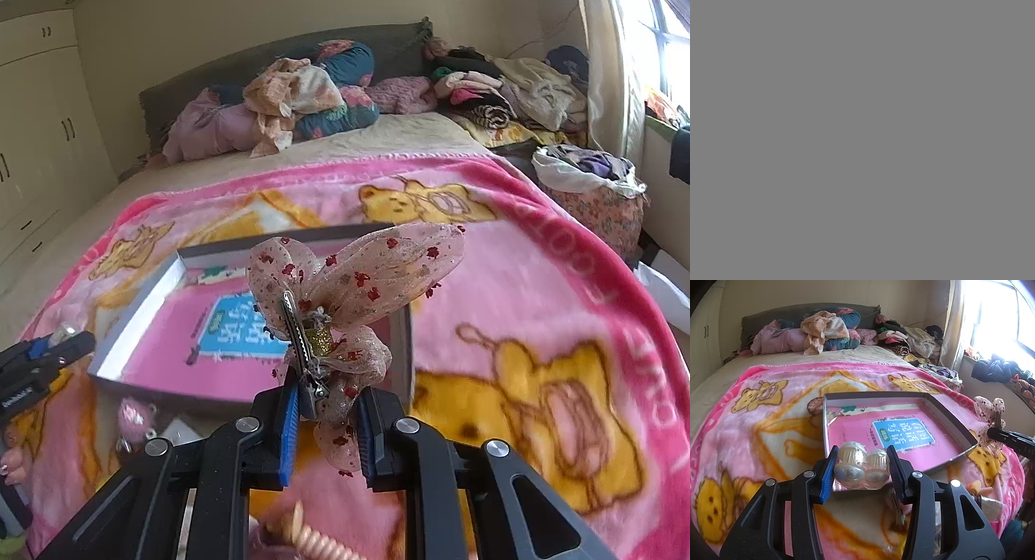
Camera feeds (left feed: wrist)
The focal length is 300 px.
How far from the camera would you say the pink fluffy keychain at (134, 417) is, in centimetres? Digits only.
17.4
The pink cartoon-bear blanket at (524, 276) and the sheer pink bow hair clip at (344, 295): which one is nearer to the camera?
sheer pink bow hair clip
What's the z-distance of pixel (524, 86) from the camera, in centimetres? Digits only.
106.6
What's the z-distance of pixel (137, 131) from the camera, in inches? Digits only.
75.9
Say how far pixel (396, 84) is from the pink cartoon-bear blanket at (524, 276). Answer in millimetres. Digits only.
1492
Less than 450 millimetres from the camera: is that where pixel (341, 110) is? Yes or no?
no
